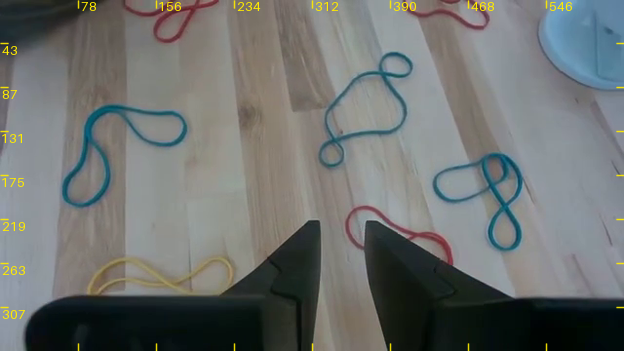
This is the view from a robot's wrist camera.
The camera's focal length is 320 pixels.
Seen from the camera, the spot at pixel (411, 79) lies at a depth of 272 millimeters.
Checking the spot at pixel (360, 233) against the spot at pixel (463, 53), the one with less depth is the spot at pixel (360, 233).
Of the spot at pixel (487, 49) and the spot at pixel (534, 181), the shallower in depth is the spot at pixel (534, 181).
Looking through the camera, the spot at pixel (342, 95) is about 264 millimeters away.
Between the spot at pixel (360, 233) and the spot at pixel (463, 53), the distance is 192 millimeters.
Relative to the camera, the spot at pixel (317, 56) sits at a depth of 276 millimeters.
